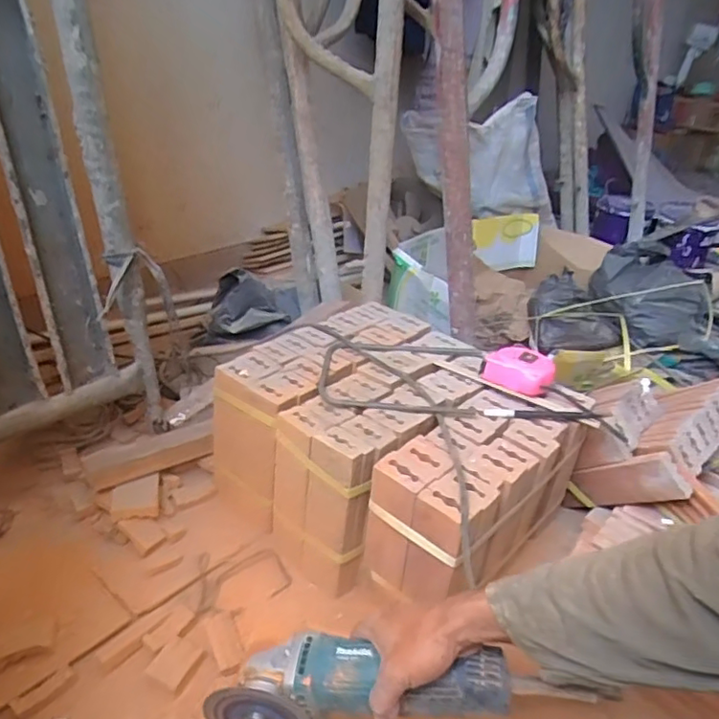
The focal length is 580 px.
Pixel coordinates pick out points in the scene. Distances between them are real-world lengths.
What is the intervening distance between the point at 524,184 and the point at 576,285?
32.7cm

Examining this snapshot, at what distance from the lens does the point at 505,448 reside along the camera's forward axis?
713 mm

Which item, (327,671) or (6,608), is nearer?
(327,671)

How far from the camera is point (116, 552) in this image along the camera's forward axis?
78.2 cm

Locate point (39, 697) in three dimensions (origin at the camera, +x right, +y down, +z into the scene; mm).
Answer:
(-345, 365, 614)

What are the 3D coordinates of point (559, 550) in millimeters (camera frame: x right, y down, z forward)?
(304, 290, 873)

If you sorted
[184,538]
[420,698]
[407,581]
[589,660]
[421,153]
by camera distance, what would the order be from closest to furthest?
[589,660], [420,698], [407,581], [184,538], [421,153]

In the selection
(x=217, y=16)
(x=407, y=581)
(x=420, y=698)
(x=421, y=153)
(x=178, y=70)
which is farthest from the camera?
(x=421, y=153)

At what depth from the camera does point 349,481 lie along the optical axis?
2.220ft

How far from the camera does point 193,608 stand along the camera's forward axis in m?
0.731

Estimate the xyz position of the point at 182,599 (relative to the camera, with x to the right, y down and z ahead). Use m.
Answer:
(-0.229, 0.311, 0.740)

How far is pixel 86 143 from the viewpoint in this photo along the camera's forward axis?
0.769 meters

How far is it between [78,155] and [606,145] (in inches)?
92.89

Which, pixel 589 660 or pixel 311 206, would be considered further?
pixel 311 206

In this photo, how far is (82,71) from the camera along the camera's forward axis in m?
0.724

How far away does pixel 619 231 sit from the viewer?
1.961 metres

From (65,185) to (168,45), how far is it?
0.541 m

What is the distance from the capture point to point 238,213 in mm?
1609

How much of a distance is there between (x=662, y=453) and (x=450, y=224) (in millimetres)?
448

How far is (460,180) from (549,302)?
519mm

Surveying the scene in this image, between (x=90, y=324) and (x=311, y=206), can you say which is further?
(x=311, y=206)

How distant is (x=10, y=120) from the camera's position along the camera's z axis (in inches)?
28.05

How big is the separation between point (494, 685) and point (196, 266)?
1.325 meters
